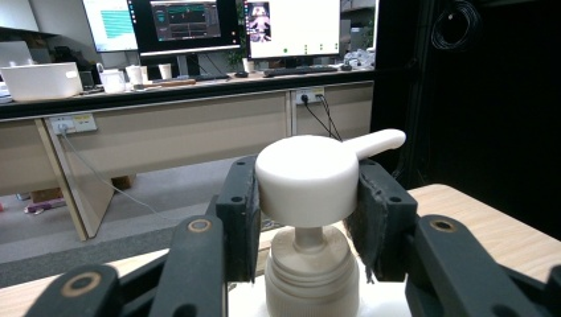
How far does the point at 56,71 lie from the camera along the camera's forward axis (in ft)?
4.186

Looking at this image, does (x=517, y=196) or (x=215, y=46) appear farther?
(x=215, y=46)

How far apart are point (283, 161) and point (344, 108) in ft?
5.508

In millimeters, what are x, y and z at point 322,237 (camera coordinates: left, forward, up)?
(-14, 98, -27)

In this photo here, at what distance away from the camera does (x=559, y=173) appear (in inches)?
35.07

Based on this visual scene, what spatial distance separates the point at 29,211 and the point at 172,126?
1250mm

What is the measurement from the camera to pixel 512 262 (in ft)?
1.284

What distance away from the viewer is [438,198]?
1.758 ft

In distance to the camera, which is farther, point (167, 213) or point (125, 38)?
point (125, 38)

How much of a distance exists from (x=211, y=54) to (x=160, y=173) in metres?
1.054

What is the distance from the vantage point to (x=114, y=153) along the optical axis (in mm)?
1465

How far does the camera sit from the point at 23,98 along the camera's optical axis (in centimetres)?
128.7

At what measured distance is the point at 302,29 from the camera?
173.2 centimetres

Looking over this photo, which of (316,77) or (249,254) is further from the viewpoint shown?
(316,77)

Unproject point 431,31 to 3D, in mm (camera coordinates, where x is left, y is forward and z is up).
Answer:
(-574, 1079, 485)

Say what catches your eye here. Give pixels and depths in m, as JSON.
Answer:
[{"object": "ribbed collar", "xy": [311, 275], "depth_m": 0.089}]

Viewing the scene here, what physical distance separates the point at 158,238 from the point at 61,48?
15.415 feet

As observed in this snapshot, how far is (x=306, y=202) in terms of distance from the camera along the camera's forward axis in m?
0.084
